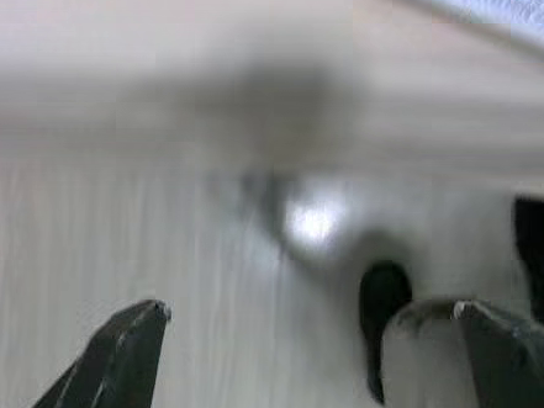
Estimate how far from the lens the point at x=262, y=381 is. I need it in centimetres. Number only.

65.5

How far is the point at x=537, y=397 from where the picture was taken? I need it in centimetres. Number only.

7.7

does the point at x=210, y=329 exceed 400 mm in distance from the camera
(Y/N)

Y

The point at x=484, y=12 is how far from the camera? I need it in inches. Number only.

8.1

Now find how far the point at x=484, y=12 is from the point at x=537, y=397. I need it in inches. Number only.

6.8

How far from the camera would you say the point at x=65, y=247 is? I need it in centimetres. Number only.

67.7

